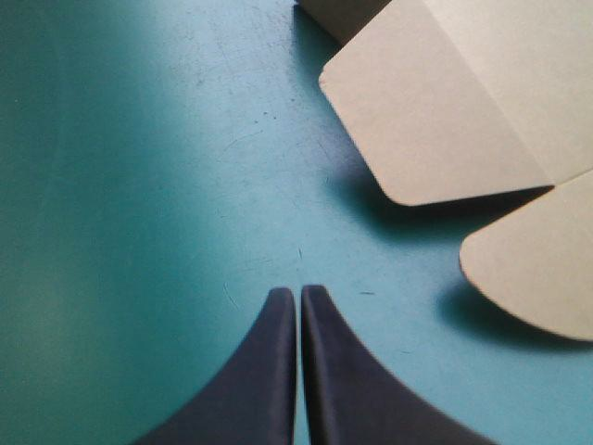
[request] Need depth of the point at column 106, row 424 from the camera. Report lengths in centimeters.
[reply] 24.9cm
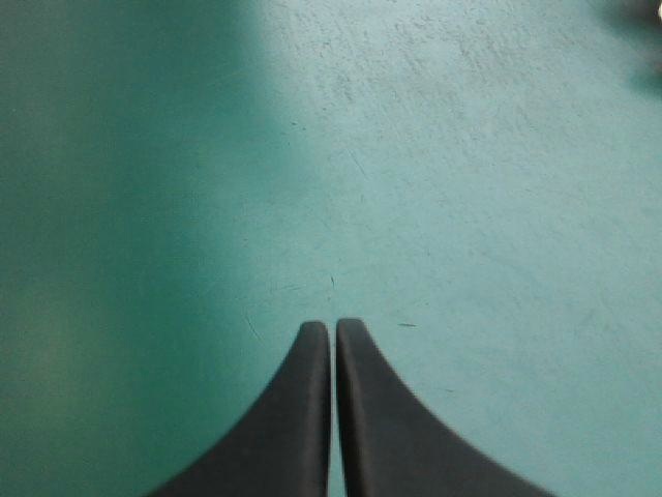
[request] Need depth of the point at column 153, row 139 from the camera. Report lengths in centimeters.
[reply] 39.7cm
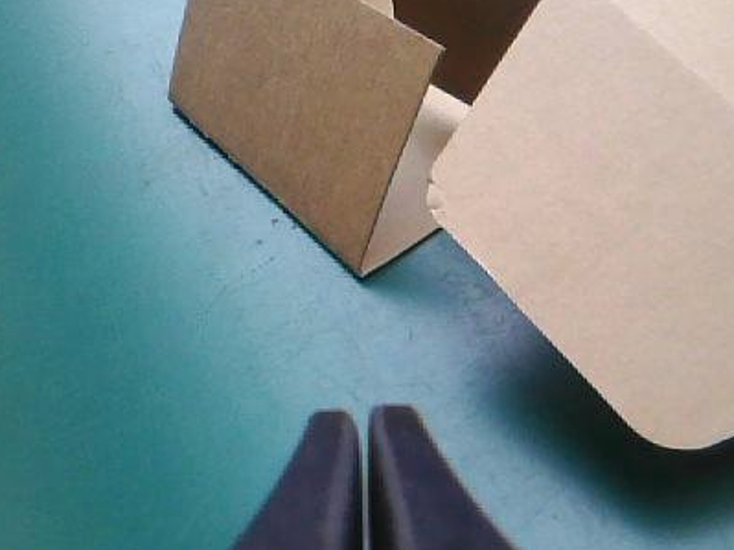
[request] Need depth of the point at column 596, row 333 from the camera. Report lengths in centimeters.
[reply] 27.8cm
